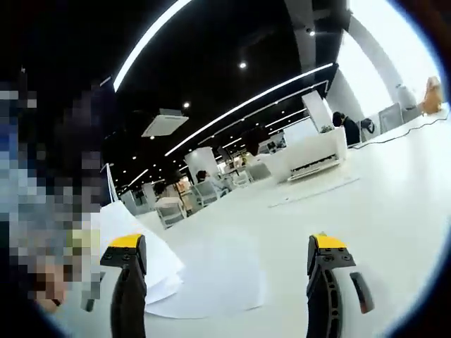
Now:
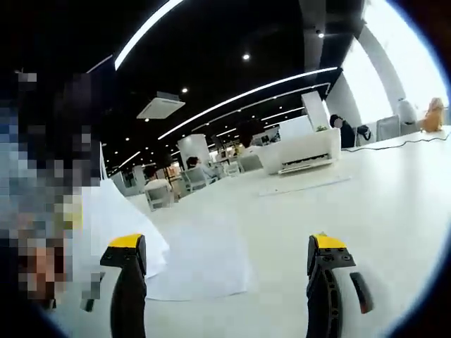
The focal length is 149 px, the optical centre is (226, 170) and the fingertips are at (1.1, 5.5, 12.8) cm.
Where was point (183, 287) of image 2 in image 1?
[200, 304]
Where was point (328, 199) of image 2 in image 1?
[339, 203]
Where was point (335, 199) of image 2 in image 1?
[346, 202]
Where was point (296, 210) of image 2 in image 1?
[308, 218]
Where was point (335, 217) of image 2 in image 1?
[346, 222]
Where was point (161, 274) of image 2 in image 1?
[177, 293]
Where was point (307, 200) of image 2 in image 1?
[318, 206]
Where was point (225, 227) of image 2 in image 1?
[239, 241]
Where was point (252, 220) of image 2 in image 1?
[265, 232]
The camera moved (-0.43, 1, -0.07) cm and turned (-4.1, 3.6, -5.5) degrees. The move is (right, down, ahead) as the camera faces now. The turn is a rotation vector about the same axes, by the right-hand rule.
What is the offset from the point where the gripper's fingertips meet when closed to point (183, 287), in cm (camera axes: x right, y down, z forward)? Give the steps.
Same point in image 1: (200, 304)
Lens distortion: too large to triangulate
Estimated depth ≈ 13.2 cm
Right of the camera ≈ -5.1 cm
Down from the camera ≈ 13.9 cm
From the fingertips = (right, down, depth) - fingertips = (-5.1, 13.9, 13.2) - (1.1, 5.5, 12.8) = (-6.2, 8.4, 0.4) cm
Between the fingers? no
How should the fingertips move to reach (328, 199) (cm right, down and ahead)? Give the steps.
Same point in image 1: (339, 203)
Lens distortion: too large to triangulate
Estimated depth ≈ 24.9 cm
Right of the camera ≈ 21.1 cm
Down from the camera ≈ 5.9 cm
From the fingertips = (right, down, depth) - fingertips = (21.1, 5.9, 24.9) - (1.1, 5.5, 12.8) = (20.0, 0.4, 12.1) cm
Between the fingers? no
